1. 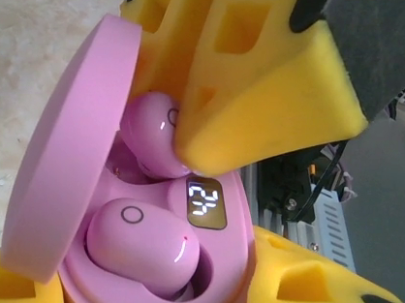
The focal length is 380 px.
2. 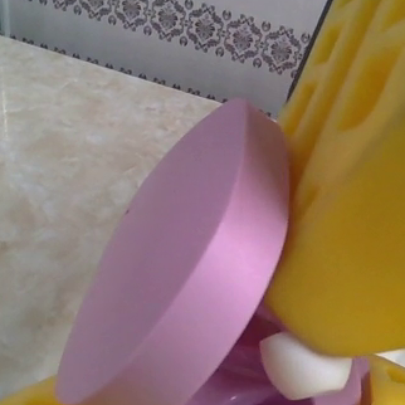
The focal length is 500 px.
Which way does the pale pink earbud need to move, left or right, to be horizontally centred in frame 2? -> left
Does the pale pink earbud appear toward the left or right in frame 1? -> left
